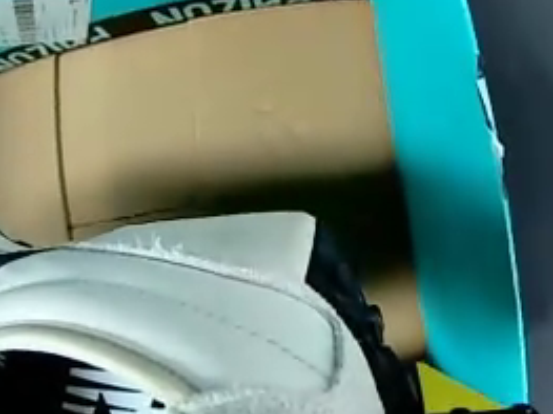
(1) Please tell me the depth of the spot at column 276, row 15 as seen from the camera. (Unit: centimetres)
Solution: That's 30.5 cm.
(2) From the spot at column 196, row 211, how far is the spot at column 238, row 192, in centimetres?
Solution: approx 3.3 cm
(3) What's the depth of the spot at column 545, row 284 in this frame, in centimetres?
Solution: Approximately 29.8 cm.
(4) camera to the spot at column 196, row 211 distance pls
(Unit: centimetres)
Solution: Looks like 31.0 cm.
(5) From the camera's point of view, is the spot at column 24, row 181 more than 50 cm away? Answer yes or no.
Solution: No
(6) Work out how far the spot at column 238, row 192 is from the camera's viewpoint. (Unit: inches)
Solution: 12.1 in from the camera.
